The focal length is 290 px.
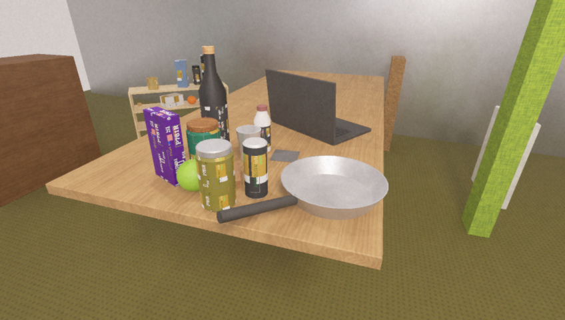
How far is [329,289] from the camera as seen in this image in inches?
56.58

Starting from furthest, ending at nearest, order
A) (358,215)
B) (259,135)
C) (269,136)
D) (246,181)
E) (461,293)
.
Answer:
(461,293)
(269,136)
(259,135)
(246,181)
(358,215)

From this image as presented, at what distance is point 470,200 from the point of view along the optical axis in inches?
72.57

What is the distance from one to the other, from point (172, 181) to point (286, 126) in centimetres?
50.7

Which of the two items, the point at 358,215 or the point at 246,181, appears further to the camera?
the point at 246,181

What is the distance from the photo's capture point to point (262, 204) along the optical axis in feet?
1.796

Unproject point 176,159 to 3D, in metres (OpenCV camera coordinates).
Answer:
(-0.248, -0.002, 0.686)

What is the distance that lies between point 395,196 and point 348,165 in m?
1.602

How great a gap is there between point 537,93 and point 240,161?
149.4 cm

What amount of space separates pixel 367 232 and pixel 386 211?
1.570m

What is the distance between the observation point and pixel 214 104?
2.613 feet

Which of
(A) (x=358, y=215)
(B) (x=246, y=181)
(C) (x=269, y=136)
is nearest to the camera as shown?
(A) (x=358, y=215)

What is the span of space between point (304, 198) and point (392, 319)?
98.4cm

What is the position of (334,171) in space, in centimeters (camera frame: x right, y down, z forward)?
(13.7, 3.1, 76.9)

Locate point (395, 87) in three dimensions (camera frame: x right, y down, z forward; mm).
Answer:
(1021, -660, 2655)

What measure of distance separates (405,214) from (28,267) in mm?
2220

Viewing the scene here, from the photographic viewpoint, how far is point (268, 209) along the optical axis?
1.818 feet

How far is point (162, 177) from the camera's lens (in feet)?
2.431

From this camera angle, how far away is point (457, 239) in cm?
177.5

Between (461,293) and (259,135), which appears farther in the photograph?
(461,293)

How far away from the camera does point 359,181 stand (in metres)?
0.735

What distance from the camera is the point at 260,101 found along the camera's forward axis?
144.0 cm

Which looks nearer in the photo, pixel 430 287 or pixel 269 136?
pixel 269 136
